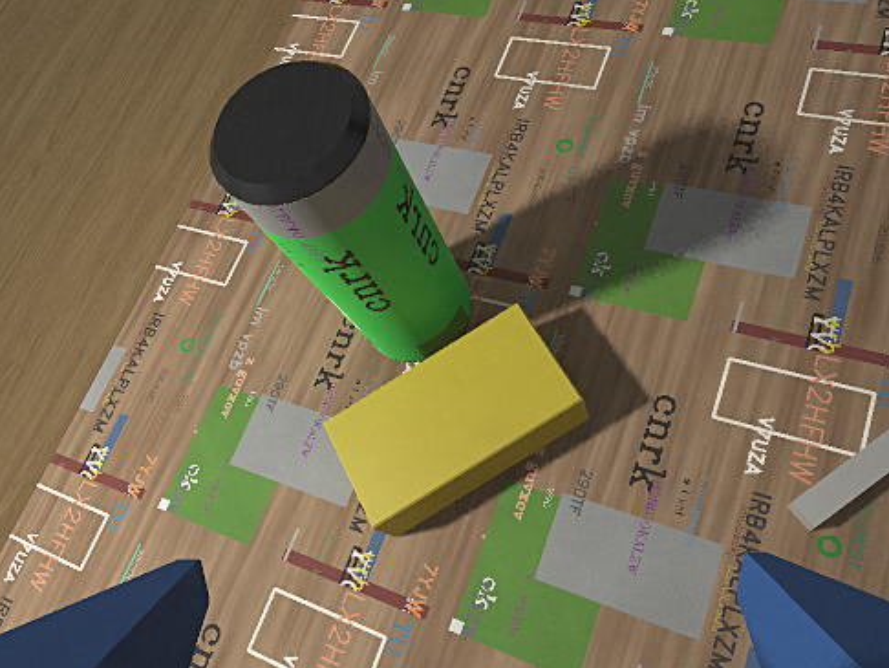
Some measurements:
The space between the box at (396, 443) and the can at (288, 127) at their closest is 1.0 centimeters.
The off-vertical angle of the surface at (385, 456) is 90 deg.
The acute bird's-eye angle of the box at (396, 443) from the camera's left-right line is 28 deg.
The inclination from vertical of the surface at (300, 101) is 90 deg.
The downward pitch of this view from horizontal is 61 deg.
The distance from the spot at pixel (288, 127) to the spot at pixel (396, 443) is 12.6 centimeters.
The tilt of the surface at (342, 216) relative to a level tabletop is 90 deg.
